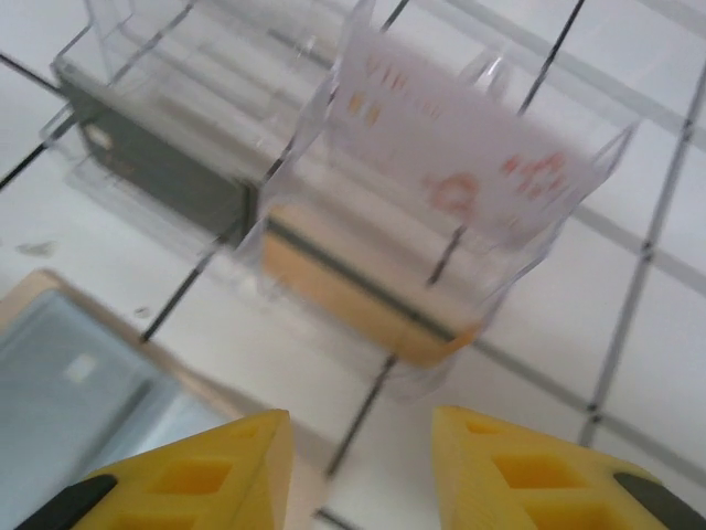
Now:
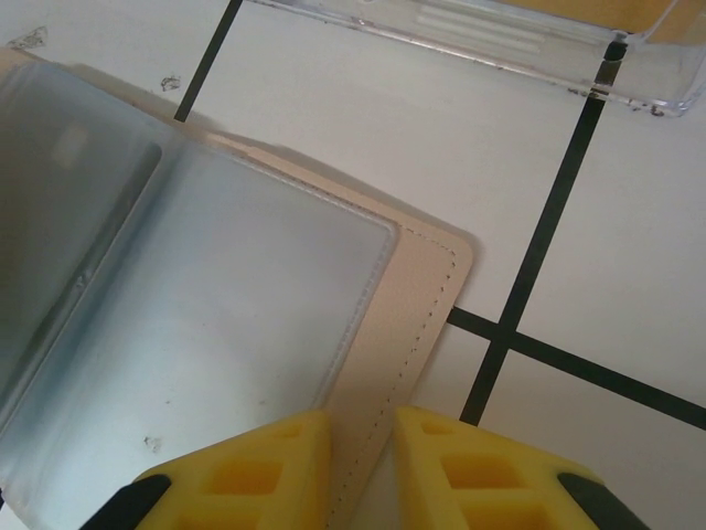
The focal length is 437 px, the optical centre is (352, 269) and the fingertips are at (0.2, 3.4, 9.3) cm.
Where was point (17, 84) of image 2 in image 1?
[39, 306]
